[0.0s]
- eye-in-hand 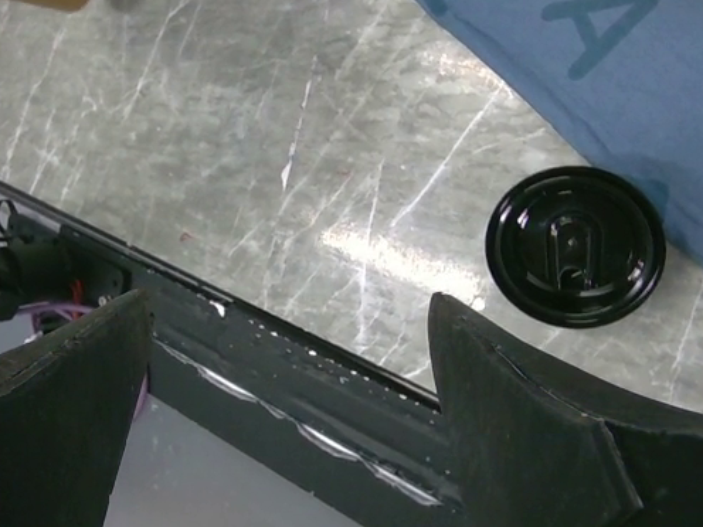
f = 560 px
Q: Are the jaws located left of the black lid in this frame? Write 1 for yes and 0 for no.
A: 1
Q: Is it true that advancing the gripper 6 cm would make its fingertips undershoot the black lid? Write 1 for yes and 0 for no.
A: 1
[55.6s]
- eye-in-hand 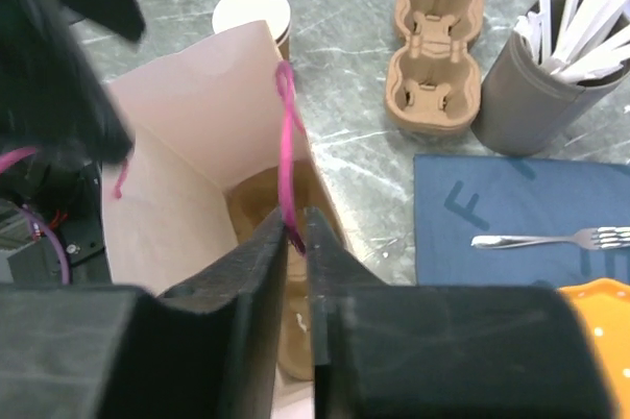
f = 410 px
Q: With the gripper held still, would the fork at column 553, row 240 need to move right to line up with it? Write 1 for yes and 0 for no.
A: 0
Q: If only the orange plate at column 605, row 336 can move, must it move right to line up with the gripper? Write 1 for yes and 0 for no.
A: 0
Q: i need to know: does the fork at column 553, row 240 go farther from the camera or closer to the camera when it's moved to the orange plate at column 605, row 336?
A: Closer
